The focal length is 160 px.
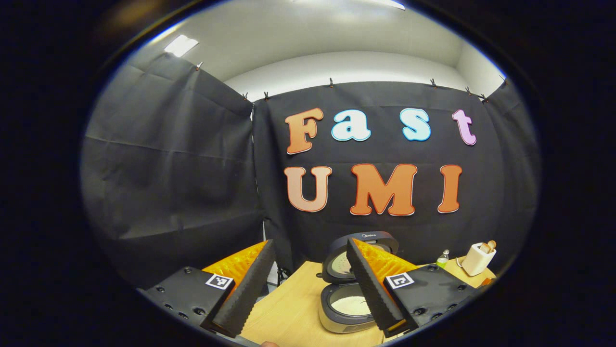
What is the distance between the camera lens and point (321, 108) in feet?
3.093

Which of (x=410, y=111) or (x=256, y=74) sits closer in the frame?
(x=410, y=111)

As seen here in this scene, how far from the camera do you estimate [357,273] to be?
104 millimetres

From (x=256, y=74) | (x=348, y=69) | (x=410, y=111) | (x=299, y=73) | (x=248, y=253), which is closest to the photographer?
(x=248, y=253)

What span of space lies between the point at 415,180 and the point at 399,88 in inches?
27.42

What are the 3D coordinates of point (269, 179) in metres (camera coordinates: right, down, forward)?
(-0.284, 0.032, 1.088)

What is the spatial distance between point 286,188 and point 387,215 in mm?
678

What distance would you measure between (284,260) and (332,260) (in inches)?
36.20

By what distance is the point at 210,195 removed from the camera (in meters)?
0.682

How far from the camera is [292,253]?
109.4 centimetres

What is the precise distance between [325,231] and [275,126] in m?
0.899

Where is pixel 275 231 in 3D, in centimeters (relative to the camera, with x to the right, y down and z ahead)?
(-24.7, 48.2, 108.3)

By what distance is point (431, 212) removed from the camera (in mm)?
646

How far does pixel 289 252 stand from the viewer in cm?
109.0

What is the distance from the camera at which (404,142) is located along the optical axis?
735 mm

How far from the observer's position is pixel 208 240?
596 millimetres

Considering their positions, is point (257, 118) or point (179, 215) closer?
point (179, 215)

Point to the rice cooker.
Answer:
[344, 315]
